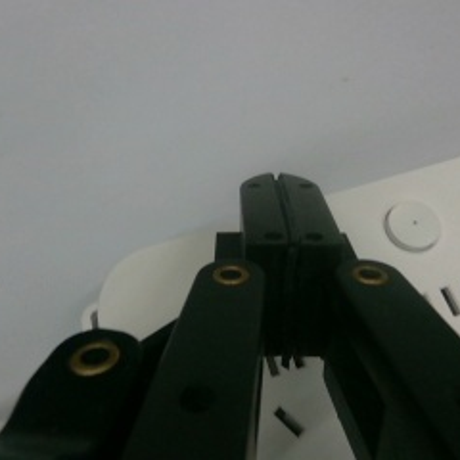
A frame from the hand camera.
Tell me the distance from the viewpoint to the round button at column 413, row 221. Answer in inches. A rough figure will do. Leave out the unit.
5

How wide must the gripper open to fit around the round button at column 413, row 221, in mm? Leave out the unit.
15

